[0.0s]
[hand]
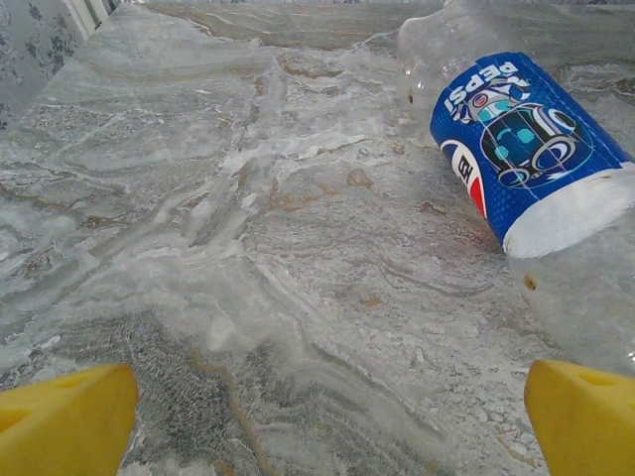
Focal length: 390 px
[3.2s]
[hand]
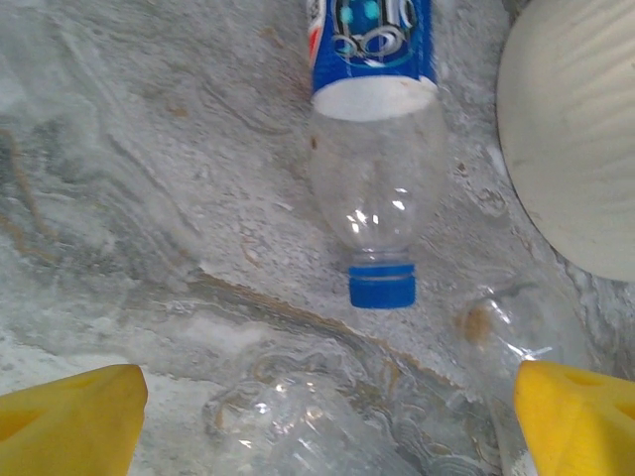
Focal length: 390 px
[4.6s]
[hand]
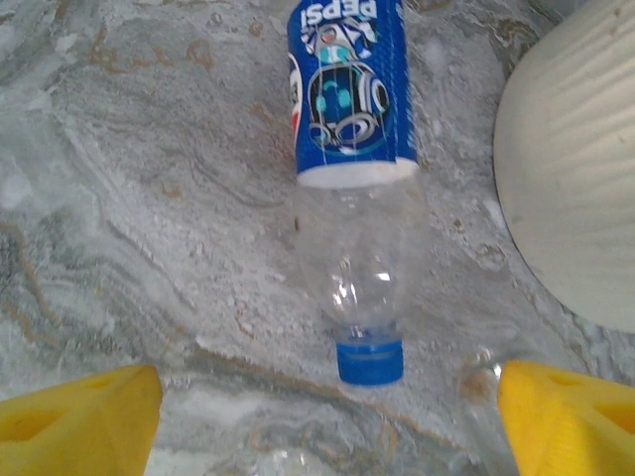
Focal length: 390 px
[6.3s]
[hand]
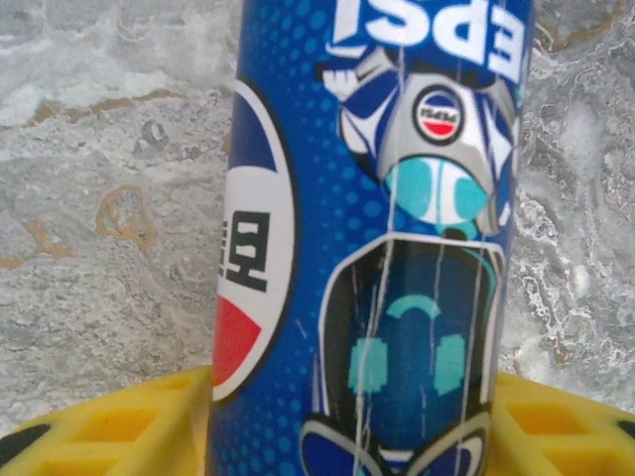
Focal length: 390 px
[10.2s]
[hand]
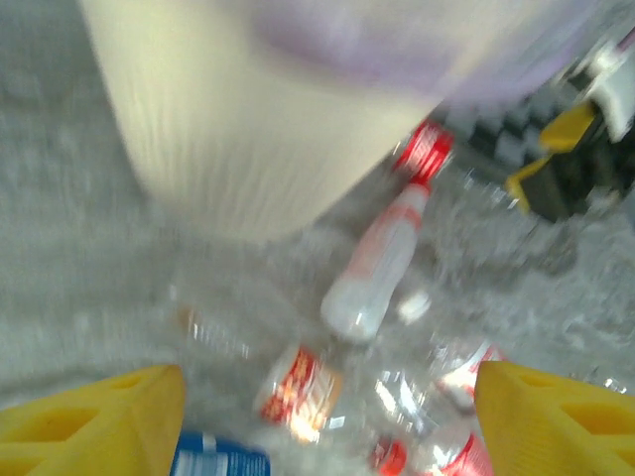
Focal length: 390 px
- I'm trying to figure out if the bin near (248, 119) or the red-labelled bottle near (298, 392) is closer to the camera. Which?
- The bin.
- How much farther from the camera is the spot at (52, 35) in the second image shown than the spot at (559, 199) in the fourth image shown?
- 0.039 m.
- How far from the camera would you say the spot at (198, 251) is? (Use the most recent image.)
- About 0.362 m.
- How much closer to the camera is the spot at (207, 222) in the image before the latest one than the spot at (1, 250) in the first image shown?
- 0.093 m.
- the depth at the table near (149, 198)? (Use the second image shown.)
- About 0.174 m.
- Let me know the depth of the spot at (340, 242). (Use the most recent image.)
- About 0.418 m.
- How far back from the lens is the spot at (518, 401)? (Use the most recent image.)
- About 0.073 m.
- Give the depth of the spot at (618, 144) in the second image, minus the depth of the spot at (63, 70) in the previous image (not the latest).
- 0.082 m.
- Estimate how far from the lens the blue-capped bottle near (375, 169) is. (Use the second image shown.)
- About 0.164 m.
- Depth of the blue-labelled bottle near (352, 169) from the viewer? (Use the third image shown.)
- About 0.160 m.
